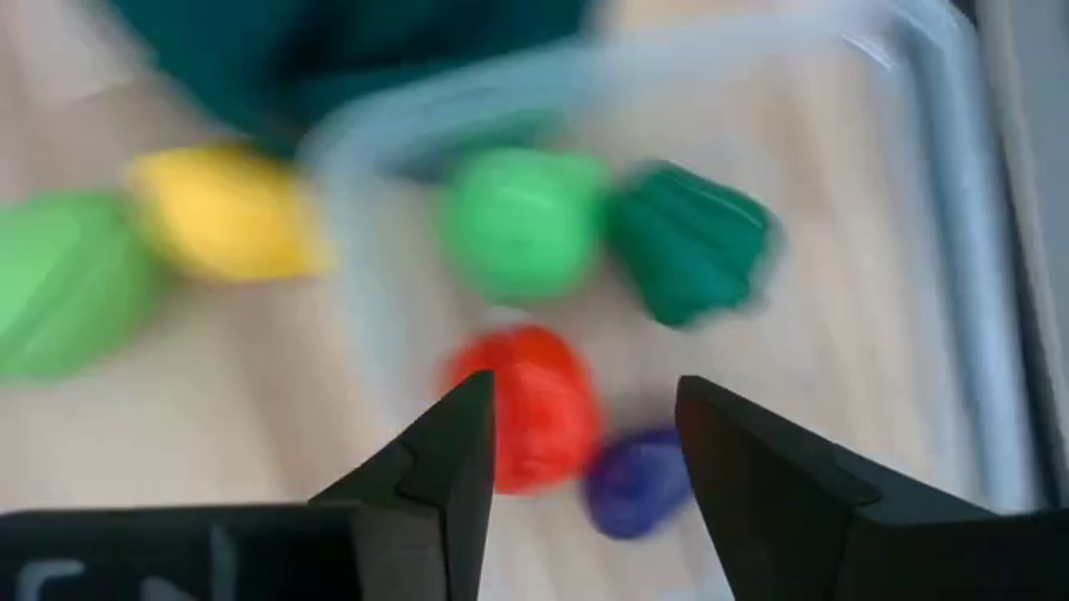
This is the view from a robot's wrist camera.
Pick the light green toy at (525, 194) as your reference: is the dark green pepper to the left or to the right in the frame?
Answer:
right
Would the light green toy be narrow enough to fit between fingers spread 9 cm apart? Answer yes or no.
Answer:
yes
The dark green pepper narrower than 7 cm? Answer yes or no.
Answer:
yes
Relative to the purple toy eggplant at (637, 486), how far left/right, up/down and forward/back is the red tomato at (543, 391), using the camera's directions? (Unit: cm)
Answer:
3.4 cm left; 3.8 cm up; 3.0 cm back
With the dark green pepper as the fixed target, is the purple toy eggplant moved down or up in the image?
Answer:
up
